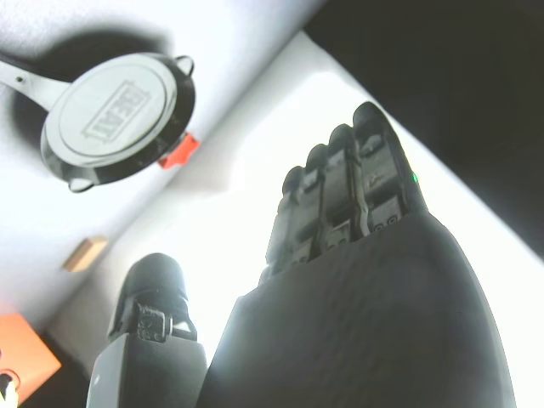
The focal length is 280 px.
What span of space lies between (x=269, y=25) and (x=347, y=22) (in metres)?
0.159

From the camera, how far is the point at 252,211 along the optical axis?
474 millimetres

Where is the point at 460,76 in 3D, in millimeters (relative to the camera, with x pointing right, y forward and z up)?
(277, 454, 229)

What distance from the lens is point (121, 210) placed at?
416 millimetres

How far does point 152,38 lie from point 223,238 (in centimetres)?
30.1

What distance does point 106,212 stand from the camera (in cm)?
38.9

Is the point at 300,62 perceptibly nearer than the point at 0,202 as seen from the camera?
No

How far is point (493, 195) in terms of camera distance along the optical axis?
0.461 metres

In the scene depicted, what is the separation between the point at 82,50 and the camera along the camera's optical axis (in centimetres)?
20.6

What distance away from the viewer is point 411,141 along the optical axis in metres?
0.447

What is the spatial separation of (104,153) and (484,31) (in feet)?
1.917

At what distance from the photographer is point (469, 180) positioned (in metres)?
0.463

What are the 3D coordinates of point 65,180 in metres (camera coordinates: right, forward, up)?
(-0.205, 0.252, 0.033)

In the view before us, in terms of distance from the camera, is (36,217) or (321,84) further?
(321,84)

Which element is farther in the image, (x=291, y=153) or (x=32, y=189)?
(x=291, y=153)

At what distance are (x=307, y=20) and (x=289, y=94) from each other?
12.2 cm

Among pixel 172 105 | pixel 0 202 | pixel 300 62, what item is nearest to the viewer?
pixel 0 202

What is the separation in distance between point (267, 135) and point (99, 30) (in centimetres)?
28.0

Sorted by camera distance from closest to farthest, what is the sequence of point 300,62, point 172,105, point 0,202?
point 0,202 → point 172,105 → point 300,62

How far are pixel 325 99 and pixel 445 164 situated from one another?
226 mm

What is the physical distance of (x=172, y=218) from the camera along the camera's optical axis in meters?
0.476

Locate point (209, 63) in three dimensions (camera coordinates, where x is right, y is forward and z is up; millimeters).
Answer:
(-97, 334, 184)

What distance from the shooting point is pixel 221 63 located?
13.86 inches
